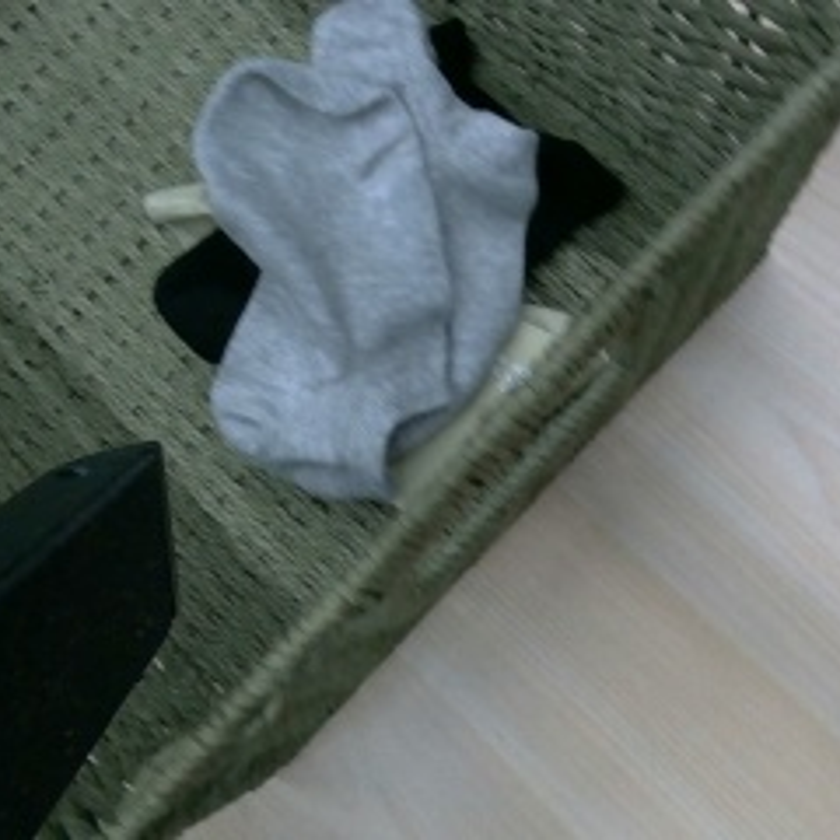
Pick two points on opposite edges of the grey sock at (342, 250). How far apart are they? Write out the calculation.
True size: about 8.9 cm
Endpoints: (243, 250), (523, 250)
Apparent size = 523 - 243 = 280 px
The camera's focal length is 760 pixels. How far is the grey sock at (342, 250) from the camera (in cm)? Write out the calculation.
Depth = focal length * true size / apparent size = 760 * 8.9 / 280 = 24.2 cm
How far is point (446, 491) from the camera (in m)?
0.155
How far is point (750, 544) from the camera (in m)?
0.256
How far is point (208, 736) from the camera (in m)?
0.148
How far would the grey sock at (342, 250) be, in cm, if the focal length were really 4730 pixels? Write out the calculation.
Depth = focal length * true size / apparent size = 4730 * 8.9 / 280 = 150.3 cm
